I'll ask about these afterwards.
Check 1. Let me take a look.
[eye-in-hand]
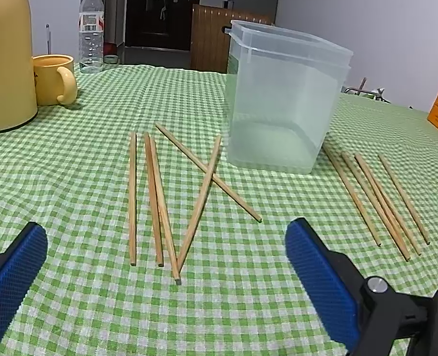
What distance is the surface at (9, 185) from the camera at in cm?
~28 centimetres
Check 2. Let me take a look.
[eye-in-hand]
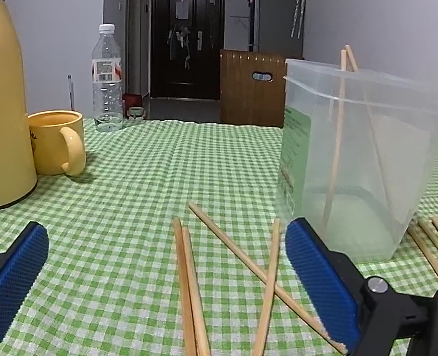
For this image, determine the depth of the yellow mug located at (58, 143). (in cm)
~37 centimetres
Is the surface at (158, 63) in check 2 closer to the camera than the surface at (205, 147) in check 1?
No
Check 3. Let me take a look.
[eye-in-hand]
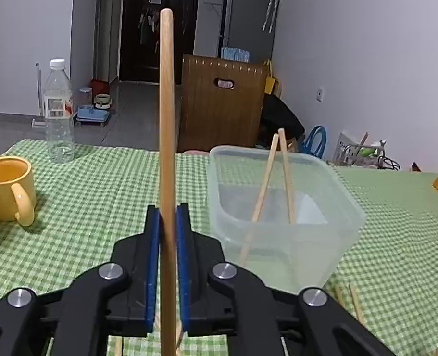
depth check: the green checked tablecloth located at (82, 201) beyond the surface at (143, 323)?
Yes
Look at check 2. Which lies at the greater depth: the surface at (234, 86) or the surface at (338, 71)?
The surface at (234, 86)
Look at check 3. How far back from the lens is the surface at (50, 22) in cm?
~206 centimetres
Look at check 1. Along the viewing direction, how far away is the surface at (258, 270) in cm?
~26 centimetres
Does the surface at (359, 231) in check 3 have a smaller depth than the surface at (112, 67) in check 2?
Yes
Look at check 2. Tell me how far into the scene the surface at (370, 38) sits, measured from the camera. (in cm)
~159 centimetres
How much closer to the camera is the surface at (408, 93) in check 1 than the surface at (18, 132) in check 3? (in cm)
111 centimetres
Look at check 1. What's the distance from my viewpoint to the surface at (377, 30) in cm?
~133 centimetres
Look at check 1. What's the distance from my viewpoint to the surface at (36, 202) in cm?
~27 centimetres
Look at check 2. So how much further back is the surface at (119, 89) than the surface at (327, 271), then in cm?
~48 centimetres
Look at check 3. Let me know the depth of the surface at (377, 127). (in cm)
~137 centimetres
